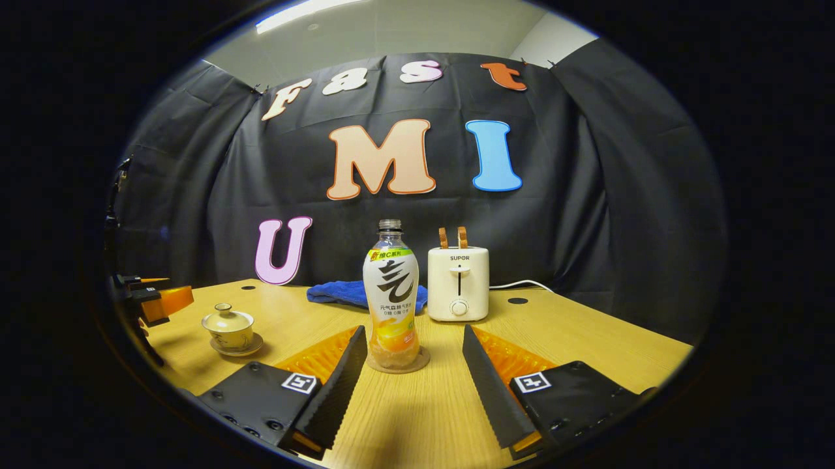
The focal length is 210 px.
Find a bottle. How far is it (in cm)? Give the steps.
Position in the image: (391, 293)
Edge pixels: (366, 294), (416, 294)
Size in the image = 416 - 366 = 50 px
Physical size ≈ 5.7 cm
Depth = focal length * physical size / size in the image = 210 * 5.7 / 50 = 23.9 cm
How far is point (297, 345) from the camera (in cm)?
26.5
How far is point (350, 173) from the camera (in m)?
0.697
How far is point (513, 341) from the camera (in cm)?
29.4
